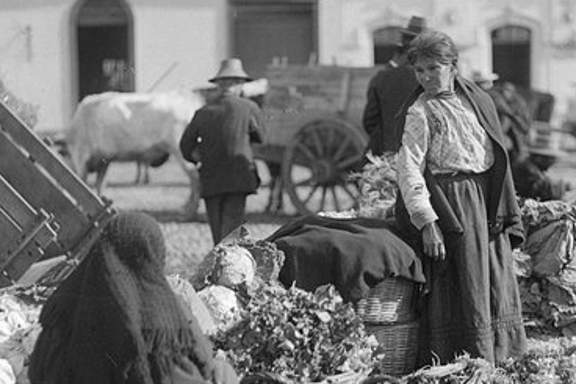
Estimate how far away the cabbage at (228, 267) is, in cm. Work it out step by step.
Opposite edges: (193, 276), (256, 276)
Actual span ≈ 25.5 cm
Span in the image = 256 − 193 = 63 px
Focal length ≈ 1250 px
Depth = focal length × actual span / span in the image = 1250 × 25.5 / 63 = 506.0 cm
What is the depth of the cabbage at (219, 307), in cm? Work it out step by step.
Opposite edges: (207, 286), (231, 326)
Actual span ≈ 18.0 cm
Span in the image = √((231 − 207)² + (326 − 286)²) = 47 px
Depth = focal length × actual span / span in the image = 1250 × 18.0 / 47 = 478.7 cm
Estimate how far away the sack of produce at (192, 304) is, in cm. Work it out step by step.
Opposite edges: (173, 274), (214, 333)
Actual span ≈ 26.7 cm
Span in the image = √((214 − 173)² + (333 − 274)²) = 72 px
Depth = focal length × actual span / span in the image = 1250 × 26.7 / 72 = 463.5 cm
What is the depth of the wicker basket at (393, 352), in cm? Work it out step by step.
Opposite edges: (392, 323), (392, 375)
Actual span ≈ 22.3 cm
Span in the image = 375 − 323 = 52 px
Depth = focal length × actual span / span in the image = 1250 × 22.3 / 52 = 536.1 cm
